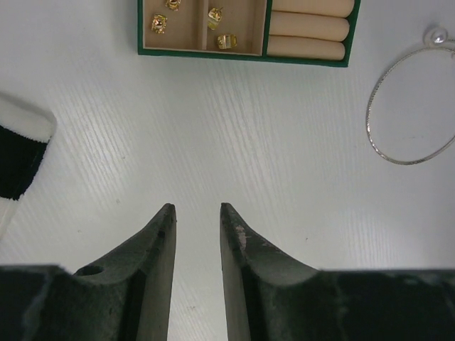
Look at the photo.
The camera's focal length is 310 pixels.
gripper tip distance to the tiny stud earring at (159, 20): 141 millimetres
the green case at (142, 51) depth value: 202 millimetres
the green case left/right from fingers: left: 36 millimetres
